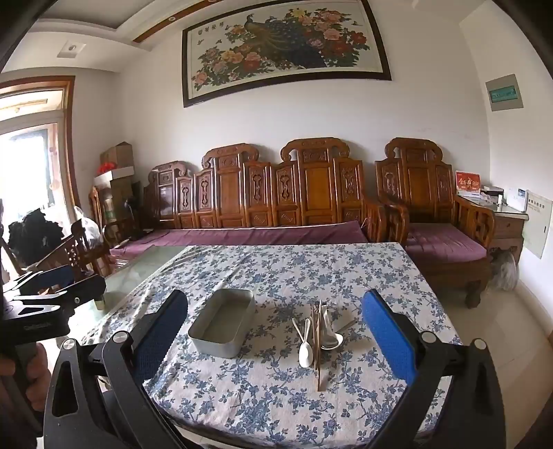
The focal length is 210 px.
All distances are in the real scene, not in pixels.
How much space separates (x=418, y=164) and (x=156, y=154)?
2383mm

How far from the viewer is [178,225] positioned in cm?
186.5

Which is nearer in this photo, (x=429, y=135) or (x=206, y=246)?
(x=206, y=246)

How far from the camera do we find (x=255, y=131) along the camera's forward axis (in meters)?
1.579

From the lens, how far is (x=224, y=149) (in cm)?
164.6

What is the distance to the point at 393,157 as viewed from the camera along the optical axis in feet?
4.442

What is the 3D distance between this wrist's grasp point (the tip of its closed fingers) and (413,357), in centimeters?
8.9

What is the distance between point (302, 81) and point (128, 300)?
178.2 centimetres

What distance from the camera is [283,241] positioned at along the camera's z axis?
131.7 centimetres

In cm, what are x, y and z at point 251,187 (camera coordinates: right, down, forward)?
(-18.6, -36.2, 165.0)

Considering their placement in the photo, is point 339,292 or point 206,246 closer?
point 339,292

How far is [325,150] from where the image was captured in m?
1.467

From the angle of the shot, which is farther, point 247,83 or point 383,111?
point 247,83

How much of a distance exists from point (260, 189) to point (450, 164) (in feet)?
5.378

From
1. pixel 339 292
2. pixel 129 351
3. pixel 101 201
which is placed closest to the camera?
pixel 129 351

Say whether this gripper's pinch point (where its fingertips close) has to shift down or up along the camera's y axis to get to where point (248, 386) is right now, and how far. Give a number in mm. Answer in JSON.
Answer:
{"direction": "down", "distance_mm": 270}

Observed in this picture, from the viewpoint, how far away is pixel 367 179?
58.98 inches

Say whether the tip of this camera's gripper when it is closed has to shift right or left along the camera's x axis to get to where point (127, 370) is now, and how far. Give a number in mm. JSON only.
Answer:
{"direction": "left", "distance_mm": 53}

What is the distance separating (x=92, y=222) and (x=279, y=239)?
1841mm

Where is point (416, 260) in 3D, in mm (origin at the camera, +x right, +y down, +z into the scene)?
(718, 139, 902)

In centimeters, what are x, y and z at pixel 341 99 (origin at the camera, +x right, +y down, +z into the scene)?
(50.7, -102.2, 134.0)

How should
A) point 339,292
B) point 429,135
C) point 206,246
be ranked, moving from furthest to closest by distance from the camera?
point 429,135 > point 206,246 > point 339,292

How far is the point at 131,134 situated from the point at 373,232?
8.373 ft

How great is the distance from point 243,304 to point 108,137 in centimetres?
280.9

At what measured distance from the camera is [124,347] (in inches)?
2.39

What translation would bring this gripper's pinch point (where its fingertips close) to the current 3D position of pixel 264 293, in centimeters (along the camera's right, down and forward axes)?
(-3.5, 15.3, 52.7)

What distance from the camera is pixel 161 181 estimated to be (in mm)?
1862
